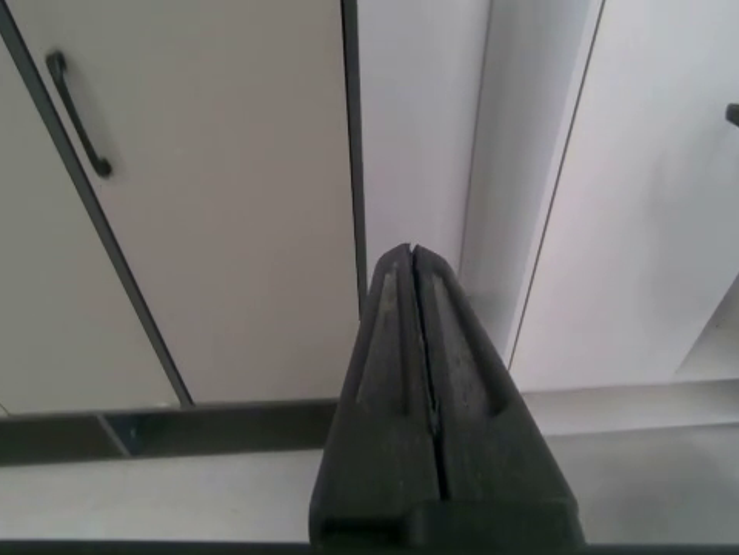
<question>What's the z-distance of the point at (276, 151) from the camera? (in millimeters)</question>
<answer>428 mm</answer>
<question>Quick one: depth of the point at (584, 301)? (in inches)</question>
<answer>22.8 in</answer>
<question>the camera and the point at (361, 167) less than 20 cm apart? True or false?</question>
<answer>False</answer>
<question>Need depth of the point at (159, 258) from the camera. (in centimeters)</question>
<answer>50.3 cm</answer>
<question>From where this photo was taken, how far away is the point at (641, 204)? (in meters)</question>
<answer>0.492 m</answer>
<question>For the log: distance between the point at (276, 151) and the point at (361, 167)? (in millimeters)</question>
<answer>73 mm</answer>
